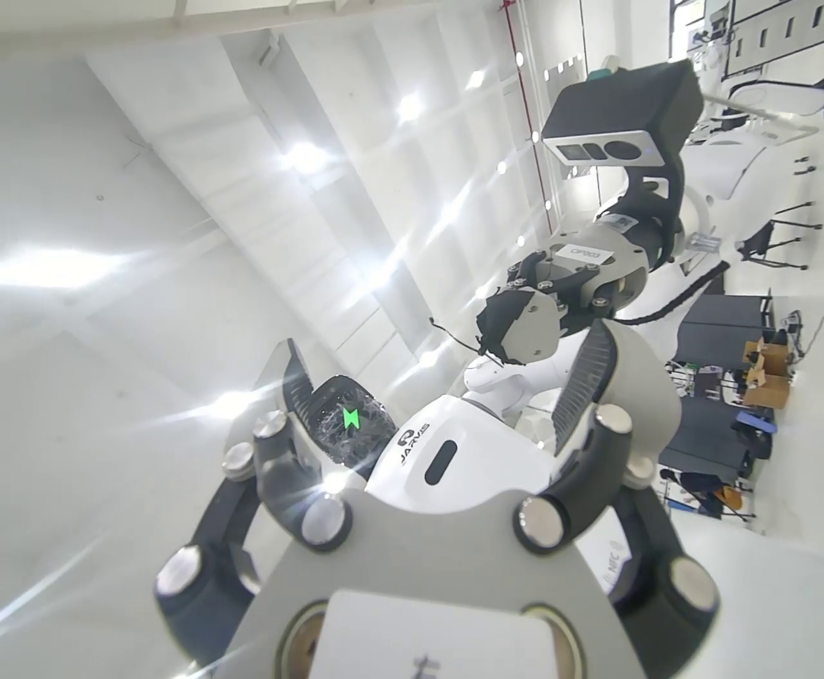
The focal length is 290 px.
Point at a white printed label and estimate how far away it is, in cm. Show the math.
Pixel: (582, 253)
Opposite edges: (560, 248), (607, 258)
Size in pixels = sqrt((607 - 560)^2 + (258 - 248)^2) = 48 px
Actual size: about 3.1 cm
Depth = focal length * actual size / size in pixels = 290 * 3.1 / 48 = 18.7 cm
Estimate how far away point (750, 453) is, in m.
3.695
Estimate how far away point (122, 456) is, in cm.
292.7
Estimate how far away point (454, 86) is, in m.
5.859
